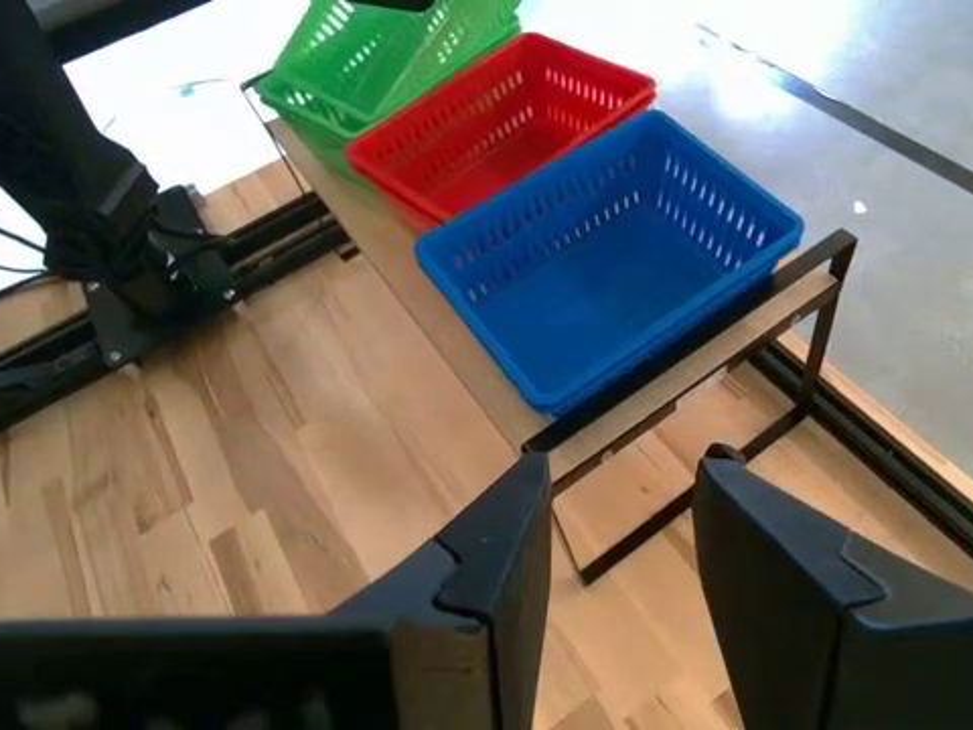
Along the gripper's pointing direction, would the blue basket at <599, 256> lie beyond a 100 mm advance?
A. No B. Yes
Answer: B
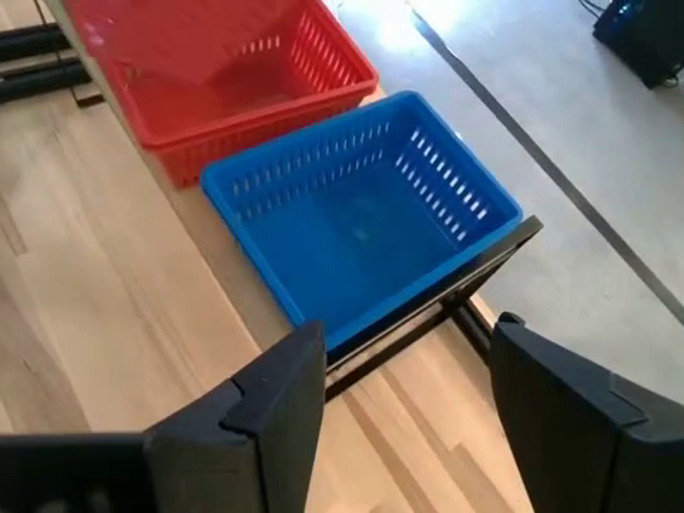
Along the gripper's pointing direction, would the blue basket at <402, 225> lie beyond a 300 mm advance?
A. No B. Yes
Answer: A
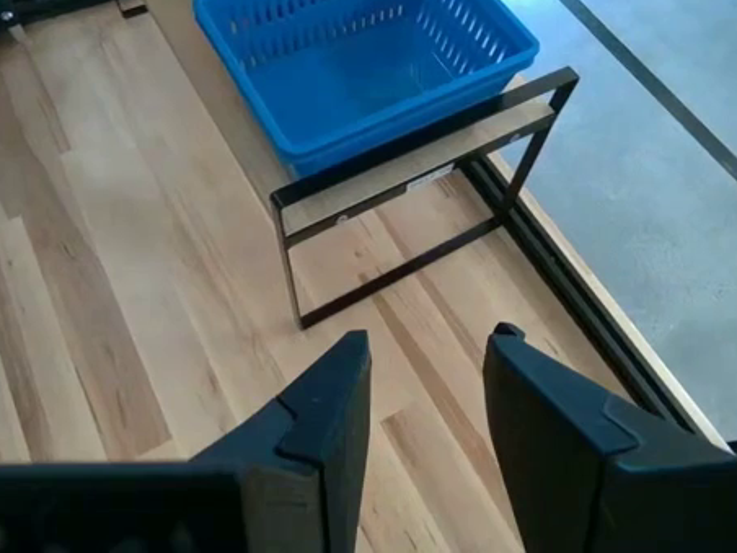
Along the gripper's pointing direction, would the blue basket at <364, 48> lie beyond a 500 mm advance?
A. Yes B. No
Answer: B
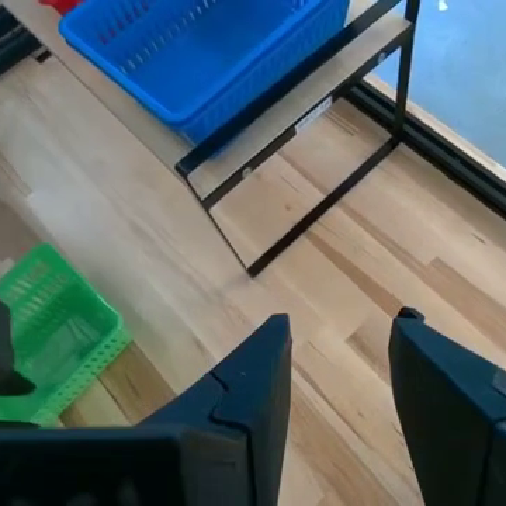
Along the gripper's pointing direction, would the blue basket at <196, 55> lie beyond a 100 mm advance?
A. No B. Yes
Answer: B
